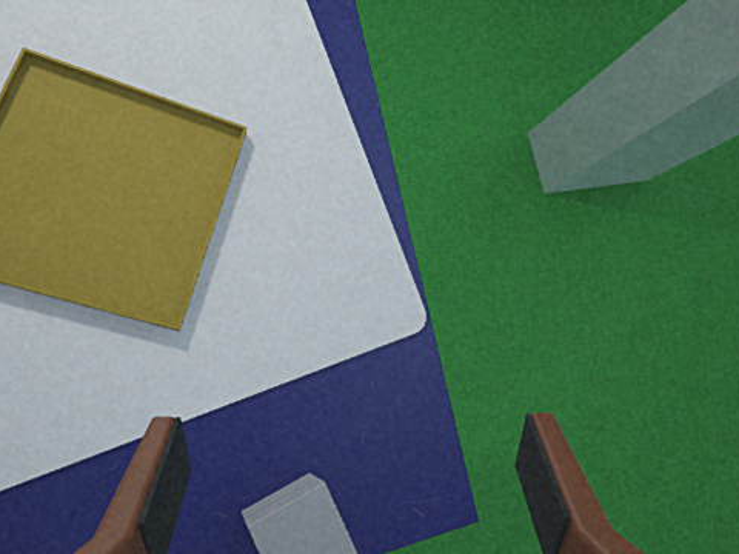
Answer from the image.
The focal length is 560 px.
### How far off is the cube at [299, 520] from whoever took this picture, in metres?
The range from the camera to the cube at [299, 520] is 0.364 m.

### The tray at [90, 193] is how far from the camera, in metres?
Relative to the camera, the tray at [90, 193] sits at a depth of 0.419 m.

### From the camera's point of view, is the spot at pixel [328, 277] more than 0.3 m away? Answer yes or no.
yes

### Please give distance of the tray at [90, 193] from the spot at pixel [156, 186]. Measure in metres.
The tray at [90, 193] and the spot at pixel [156, 186] sit about 0.047 m from each other.

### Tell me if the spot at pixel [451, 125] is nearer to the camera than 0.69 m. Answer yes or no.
no

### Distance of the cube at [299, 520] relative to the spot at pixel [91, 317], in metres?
The distance of the spot at pixel [91, 317] from the cube at [299, 520] is about 0.206 m.

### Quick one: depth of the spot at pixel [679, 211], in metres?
From where the picture was taken, the spot at pixel [679, 211] is about 1.837 m away.

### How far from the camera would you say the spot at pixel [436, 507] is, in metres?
The estimated depth of the spot at pixel [436, 507] from the camera is 0.449 m.

